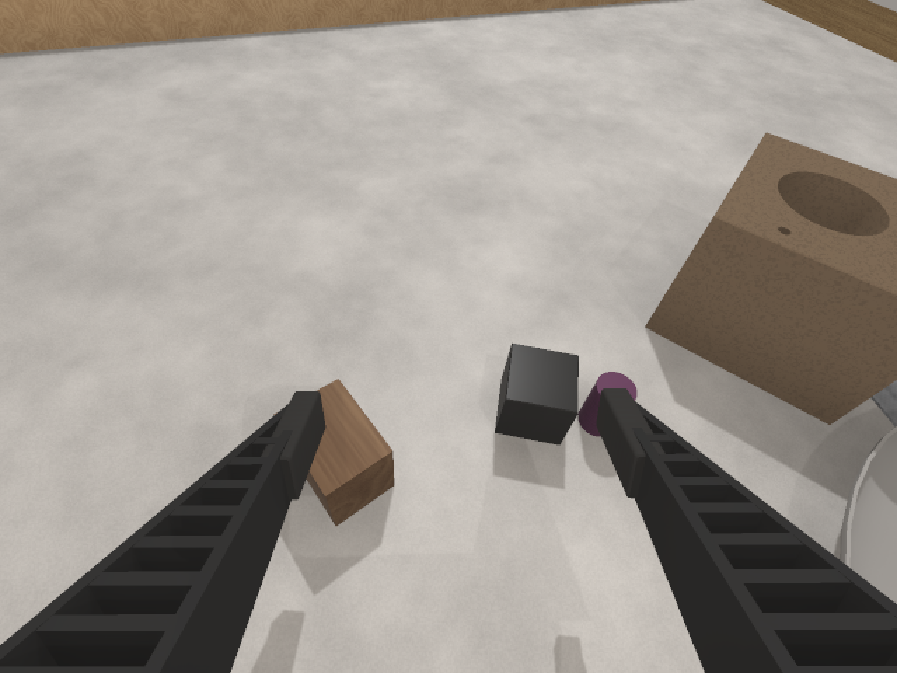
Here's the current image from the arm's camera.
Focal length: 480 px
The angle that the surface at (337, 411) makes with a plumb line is 90°.
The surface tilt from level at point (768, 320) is 90°.
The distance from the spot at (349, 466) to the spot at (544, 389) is 3 inches.
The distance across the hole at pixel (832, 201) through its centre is 2 inches.
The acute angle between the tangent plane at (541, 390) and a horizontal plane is 0°.
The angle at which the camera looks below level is 51°.
